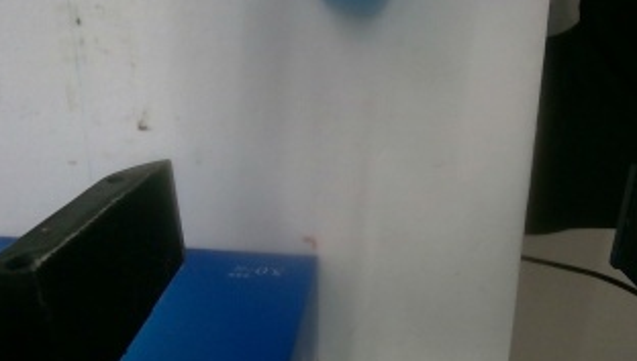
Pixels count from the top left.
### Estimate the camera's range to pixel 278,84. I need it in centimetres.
28.3

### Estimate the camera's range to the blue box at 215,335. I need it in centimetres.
22.7

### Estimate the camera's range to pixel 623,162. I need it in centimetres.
36.3

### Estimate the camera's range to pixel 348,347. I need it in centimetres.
32.7

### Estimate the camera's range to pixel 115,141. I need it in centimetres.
30.6

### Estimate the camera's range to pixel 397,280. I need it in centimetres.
30.9

